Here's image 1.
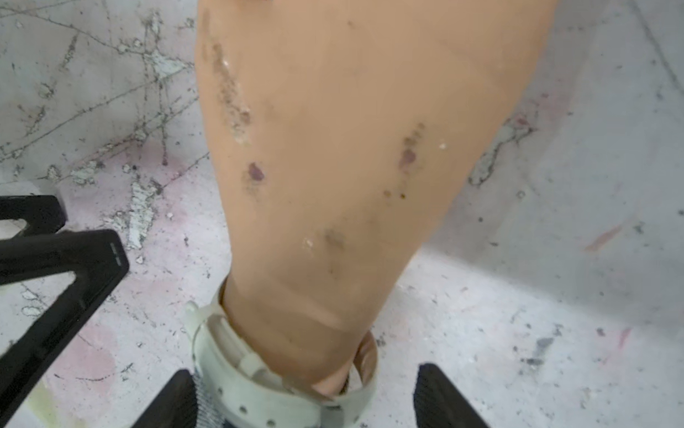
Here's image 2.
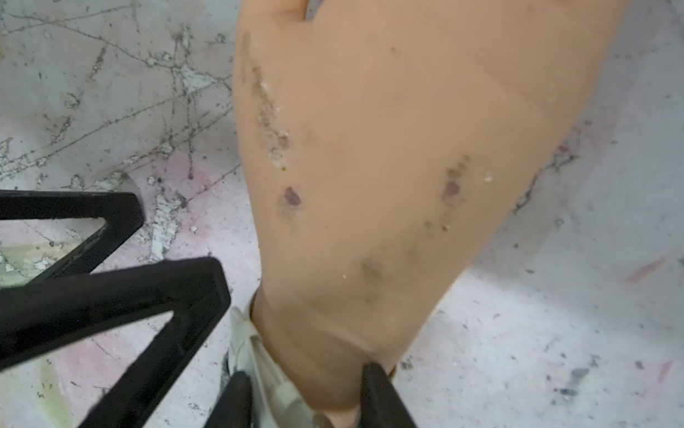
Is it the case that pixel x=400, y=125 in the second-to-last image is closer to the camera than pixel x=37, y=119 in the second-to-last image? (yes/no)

yes

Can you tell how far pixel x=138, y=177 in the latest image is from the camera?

approximately 0.158 metres

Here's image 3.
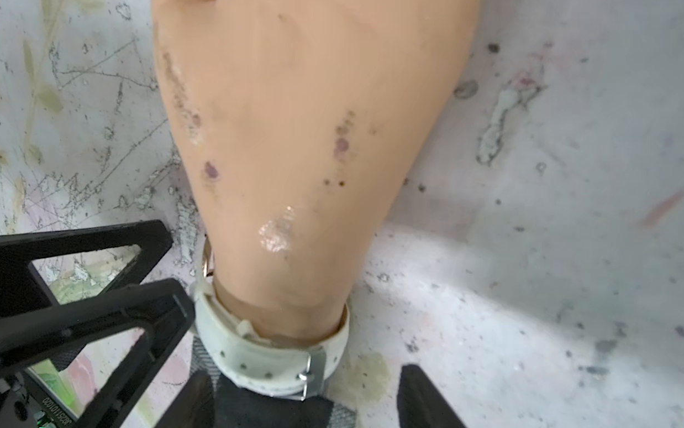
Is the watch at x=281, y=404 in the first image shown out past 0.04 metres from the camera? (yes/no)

yes

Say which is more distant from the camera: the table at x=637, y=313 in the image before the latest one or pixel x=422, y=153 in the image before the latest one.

the table at x=637, y=313 in the image before the latest one

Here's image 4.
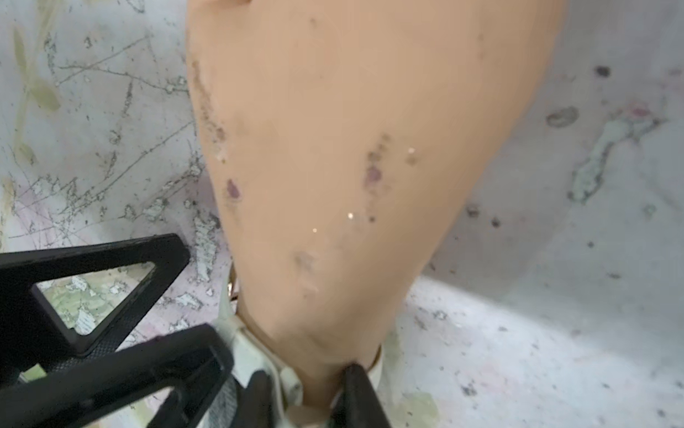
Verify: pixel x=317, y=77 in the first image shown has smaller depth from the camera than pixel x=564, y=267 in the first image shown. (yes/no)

yes

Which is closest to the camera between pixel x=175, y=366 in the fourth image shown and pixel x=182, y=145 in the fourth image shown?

pixel x=175, y=366 in the fourth image shown

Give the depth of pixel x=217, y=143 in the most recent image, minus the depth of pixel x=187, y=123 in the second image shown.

-0.063 metres

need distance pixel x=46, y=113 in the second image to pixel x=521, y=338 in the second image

approximately 0.220 metres

